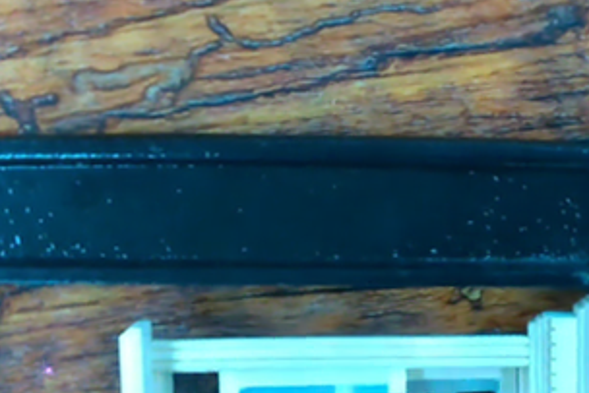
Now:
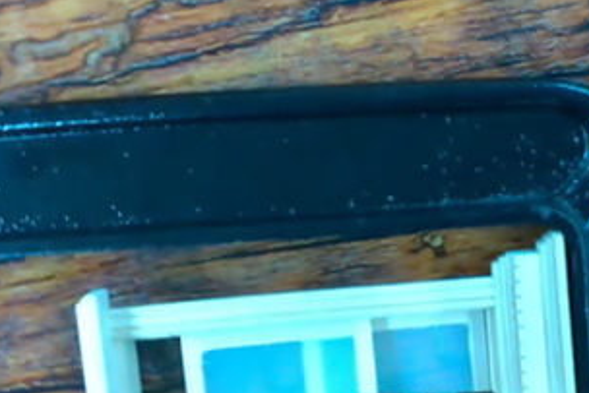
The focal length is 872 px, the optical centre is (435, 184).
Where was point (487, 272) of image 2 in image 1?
[523, 330]
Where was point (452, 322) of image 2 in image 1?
[484, 377]
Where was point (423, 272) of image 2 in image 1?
[459, 324]
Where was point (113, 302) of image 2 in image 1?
[155, 333]
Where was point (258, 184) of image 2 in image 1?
[305, 229]
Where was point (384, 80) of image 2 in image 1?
[434, 133]
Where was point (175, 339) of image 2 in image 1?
[212, 375]
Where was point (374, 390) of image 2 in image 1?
out of view
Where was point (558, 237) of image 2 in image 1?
out of view
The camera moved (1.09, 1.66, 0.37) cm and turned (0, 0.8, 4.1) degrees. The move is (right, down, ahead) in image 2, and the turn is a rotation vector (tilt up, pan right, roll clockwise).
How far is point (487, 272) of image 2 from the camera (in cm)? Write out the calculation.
Same point in image 1: (523, 330)
Lens distortion: small
With the camera's turn undone = (523, 330) rotated by (0, -0.8, -4.1) degrees = (521, 324)
Shift in y = 324 - 272 = 52 px
Pixels from centre = 324 - 184 = 140 px
Depth = (focal length · move down - pixels from centre · move ahead) / shift = (872 · 1.66 - 140 · 0.37) / 52 = (1447.52 - 51.8) / 52 = 1395.72 / 52 = 26.8 cm
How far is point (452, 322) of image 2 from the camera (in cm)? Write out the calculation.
Same point in image 1: (484, 377)
Lens distortion: small
With the camera's turn undone = (484, 377) rotated by (0, -0.8, -4.1) degrees = (485, 373)
Shift in y = 373 - 322 = 51 px
Pixels from centre = 373 - 184 = 189 px
Depth = (focal length · move down - pixels from centre · move ahead) / shift = (872 · 1.66 - 189 · 0.37) / 51 = (1447.52 - 69.93) / 51 = 1377.59 / 51 = 27.0 cm
